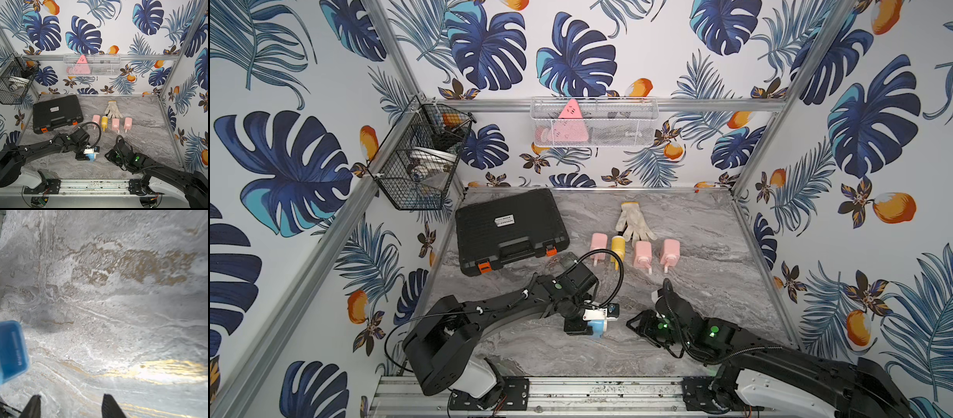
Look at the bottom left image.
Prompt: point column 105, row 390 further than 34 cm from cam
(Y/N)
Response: N

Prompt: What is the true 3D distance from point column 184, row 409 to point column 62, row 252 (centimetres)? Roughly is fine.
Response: 20 cm

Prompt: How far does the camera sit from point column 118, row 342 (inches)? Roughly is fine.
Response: 7 in

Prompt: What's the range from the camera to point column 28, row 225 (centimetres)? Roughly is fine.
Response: 23 cm

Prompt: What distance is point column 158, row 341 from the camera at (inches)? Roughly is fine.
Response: 6 in

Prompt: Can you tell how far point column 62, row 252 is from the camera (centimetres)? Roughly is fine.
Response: 21 cm

